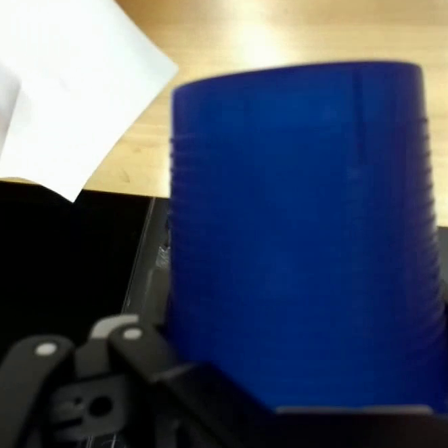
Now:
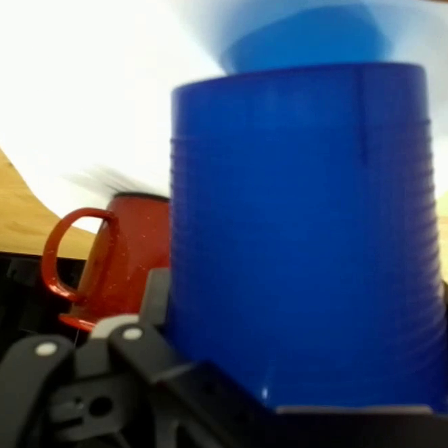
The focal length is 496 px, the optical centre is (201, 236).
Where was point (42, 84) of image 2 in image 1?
out of view
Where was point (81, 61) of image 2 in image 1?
out of view
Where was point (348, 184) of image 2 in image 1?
moved
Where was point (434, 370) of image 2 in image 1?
on the gripper
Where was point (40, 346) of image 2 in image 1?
on the gripper
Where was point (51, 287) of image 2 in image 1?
out of view
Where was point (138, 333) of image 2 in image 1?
on the gripper
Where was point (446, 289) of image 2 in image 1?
on the gripper
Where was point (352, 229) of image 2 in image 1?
moved
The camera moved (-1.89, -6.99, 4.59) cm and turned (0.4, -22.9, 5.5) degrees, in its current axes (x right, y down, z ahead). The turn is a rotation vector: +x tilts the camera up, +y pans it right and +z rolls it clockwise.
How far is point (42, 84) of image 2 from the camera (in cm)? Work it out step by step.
In image 1: out of view, so can't triangulate
Estimated depth ≈ 19.6 cm
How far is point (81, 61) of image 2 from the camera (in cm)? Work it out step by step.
In image 1: out of view, so can't triangulate
Estimated depth ≈ 17.4 cm
